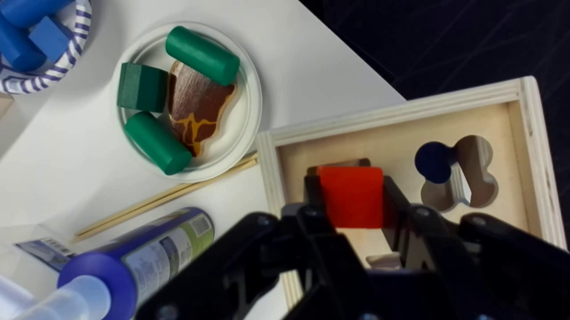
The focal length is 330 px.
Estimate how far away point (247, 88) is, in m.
0.299
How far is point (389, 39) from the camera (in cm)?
103.5
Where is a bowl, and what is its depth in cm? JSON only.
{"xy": [20, 82], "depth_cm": 30.4}
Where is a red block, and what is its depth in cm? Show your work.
Position in the image: (351, 183)
Edge pixels: (349, 227), (350, 167)
Size in pixels = √((350 − 349)² + (227 − 167)²) = 60 px
True size ≈ 3.0 cm
Depth = focal length × true size / size in pixels = 330 × 3.0 / 60 = 16.5 cm
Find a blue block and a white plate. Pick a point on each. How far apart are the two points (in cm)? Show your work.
Blue block: at (50, 36), depth ≈ 31.8 cm
White plate: at (226, 147), depth ≈ 31.4 cm
Gap across the image ≈ 20.3 cm
Depth gap = 31.8 − 31.4 = 0.4 cm
Total distance = √(gap across the image² + depth gap²) = √(20.3² + 0.4²) = 20.3 cm
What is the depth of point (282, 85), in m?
0.311
